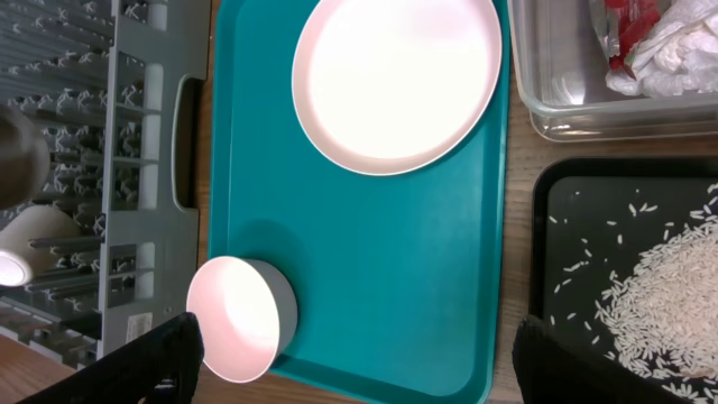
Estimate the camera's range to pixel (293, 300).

Approx. 36.5 cm

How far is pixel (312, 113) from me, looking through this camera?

Approx. 34.7 cm

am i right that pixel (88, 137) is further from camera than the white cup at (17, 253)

Yep

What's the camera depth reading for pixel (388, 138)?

Approx. 32.0 cm

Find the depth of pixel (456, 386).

Approx. 30.0 cm

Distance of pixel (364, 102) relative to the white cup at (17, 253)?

Approx. 43.9 cm

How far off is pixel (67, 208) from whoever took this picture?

Approx. 50.0 cm

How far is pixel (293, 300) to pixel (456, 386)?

Approx. 16.8 cm

